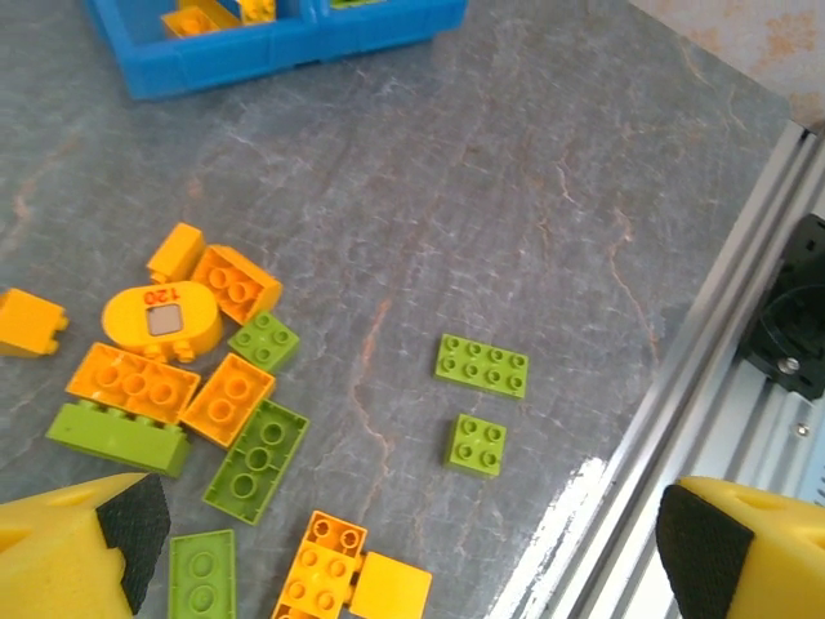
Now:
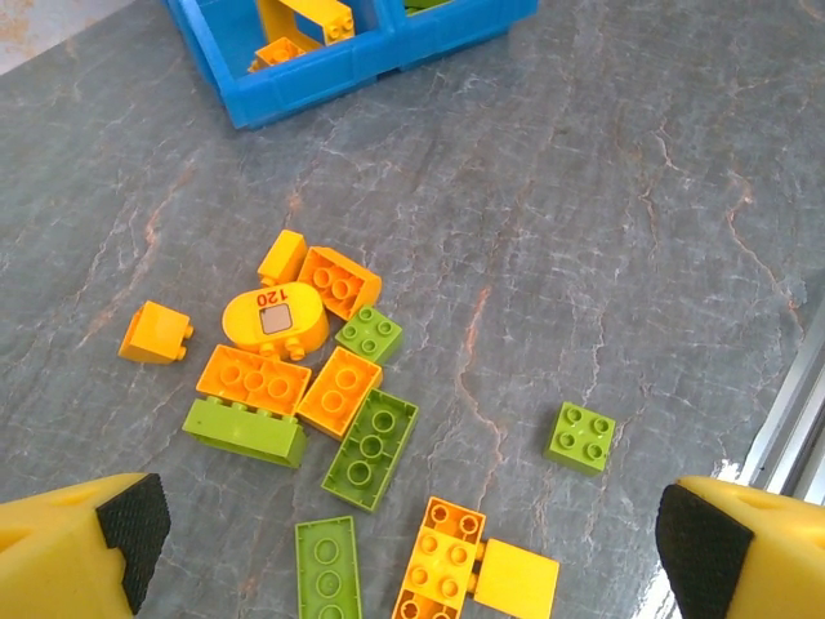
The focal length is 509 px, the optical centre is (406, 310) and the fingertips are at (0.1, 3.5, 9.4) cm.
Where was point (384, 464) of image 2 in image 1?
[270, 477]
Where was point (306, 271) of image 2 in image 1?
[201, 270]
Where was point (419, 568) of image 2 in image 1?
[297, 582]
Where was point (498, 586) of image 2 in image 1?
[373, 597]
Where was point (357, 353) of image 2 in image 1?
[250, 362]
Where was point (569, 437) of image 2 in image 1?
[467, 448]
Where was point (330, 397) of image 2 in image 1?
[218, 406]
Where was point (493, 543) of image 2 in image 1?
[371, 556]
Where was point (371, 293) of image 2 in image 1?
[270, 299]
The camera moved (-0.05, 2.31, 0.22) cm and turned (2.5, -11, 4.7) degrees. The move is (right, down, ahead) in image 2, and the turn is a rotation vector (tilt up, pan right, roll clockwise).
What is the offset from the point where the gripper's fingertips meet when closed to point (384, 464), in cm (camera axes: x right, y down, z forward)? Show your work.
Match in image 1: (270, 477)
Lens distortion: small
Corrected for the turn = (270, 477) rotated by (-2.5, 11, -4.7) degrees = (384, 503)
Disparity in y = 503 - 464 = 39 px
Pixels from centre = 503 - 310 = 193 px
Depth = (focal length * move down - pixels from centre * move ahead) / disparity = (509 * 2.31 - 193 * 0.22) / 39 = (1175.79 - 42.46) / 39 = 1133.33 / 39 = 29.1 cm
Right of the camera = (x - centre x) * depth / focal length = (384 - 406) * 29.1 / 509 = -1.3 cm
Down from the camera = (y - centre y) * depth / focal length = (464 - 310) * 29.1 / 509 = 8.8 cm
From the fingertips = (right, down, depth) - fingertips = (-1.3, 8.8, 29.1) - (0.1, 3.5, 9.4) = (-1.4, 5.3, 19.7) cm
Would closing now pinch that exact spot? no
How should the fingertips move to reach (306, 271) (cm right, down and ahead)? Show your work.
Match in image 1: (201, 270)
Lens distortion: small
Corrected for the turn = (201, 270) rotated by (-2.5, 11, -4.7) degrees = (306, 306)
Disparity in y = 306 - 271 = 35 px
Pixels from centre = 306 - 310 = -4 px
Depth = (focal length * move down - pixels from centre * move ahead) / disparity = (509 * 2.31 - (-4) * 0.22) / 35 = (1175.79 - (-0.88)) / 35 = 1176.67 / 35 = 33.6 cm
Right of the camera = (x - centre x) * depth / focal length = (306 - 406) * 33.6 / 509 = -6.6 cm
Down from the camera = (y - centre y) * depth / focal length = (271 - 310) * 33.6 / 509 = -2.6 cm
From the fingertips = (right, down, depth) - fingertips = (-6.6, -2.6, 33.6) - (0.1, 3.5, 9.4) = (-6.7, -6.1, 24.2) cm
Would closing now pinch that exact spot? no
